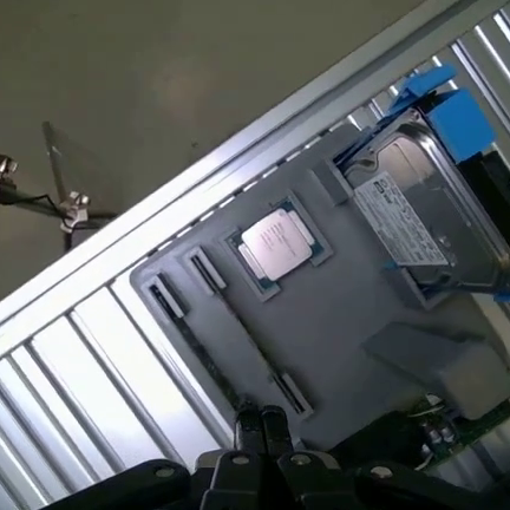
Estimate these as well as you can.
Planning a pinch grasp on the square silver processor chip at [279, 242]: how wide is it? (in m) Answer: 0.050 metres
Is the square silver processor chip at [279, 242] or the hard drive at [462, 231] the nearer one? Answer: The hard drive
